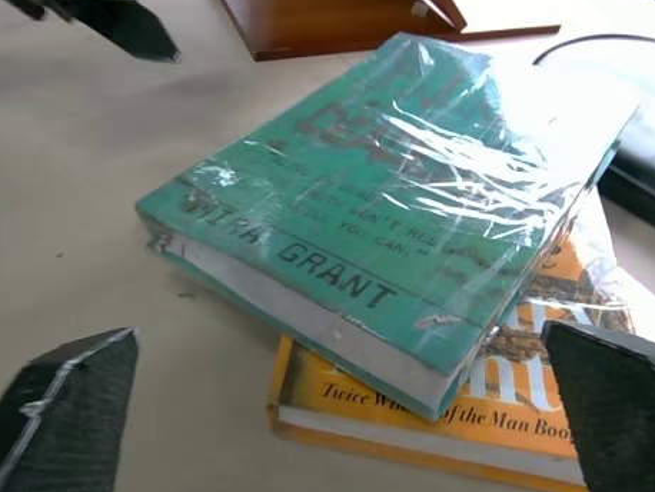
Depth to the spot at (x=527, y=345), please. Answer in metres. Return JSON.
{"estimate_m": 0.236}
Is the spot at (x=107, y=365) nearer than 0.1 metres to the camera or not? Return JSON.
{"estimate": true}
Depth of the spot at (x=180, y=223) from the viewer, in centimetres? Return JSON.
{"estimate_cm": 23.5}
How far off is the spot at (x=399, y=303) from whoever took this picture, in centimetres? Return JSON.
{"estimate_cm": 21.2}
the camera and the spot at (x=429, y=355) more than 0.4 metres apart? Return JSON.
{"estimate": false}
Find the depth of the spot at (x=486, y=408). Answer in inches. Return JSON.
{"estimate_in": 8.5}
